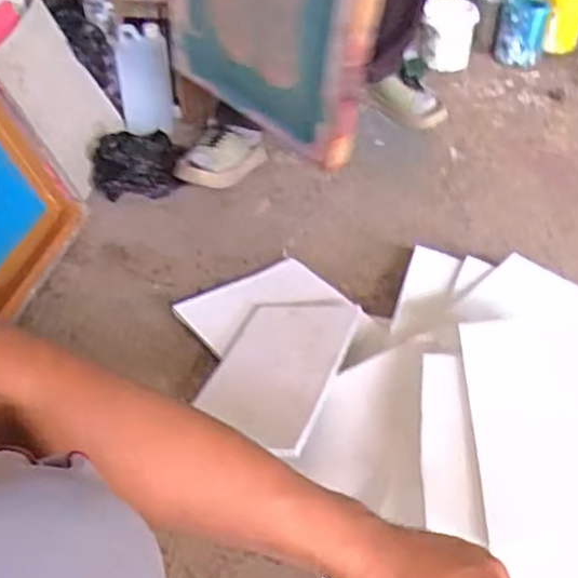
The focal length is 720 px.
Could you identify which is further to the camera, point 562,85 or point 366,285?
point 562,85

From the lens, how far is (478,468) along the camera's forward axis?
0.728 metres

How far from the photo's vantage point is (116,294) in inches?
43.22

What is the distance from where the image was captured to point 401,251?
1164 millimetres

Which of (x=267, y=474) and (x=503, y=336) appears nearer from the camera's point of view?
(x=267, y=474)

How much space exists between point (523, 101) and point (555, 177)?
0.289m

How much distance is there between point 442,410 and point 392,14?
2.820 feet

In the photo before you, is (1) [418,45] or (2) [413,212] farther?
(1) [418,45]

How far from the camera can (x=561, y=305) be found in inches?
37.10

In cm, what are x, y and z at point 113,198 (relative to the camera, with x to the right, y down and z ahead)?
(-31.3, -16.2, 128.0)

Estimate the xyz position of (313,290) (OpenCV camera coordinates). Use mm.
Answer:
(36, 1, 1065)

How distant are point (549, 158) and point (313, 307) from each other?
62.2 cm

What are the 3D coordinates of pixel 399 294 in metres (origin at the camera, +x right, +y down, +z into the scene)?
(0.163, 0.008, 1.083)

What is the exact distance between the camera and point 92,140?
1294 mm

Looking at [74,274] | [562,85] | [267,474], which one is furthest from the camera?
[562,85]

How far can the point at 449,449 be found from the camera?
2.449 ft

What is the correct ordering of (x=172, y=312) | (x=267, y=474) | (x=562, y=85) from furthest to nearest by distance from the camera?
(x=562, y=85), (x=172, y=312), (x=267, y=474)

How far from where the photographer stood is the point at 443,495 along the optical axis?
70.0 centimetres

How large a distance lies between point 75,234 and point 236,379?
1.481ft

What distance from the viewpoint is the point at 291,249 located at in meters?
1.173

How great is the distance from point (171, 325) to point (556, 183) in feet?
2.371

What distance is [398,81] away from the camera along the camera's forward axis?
1.457m

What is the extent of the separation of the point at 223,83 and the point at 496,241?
0.507 metres
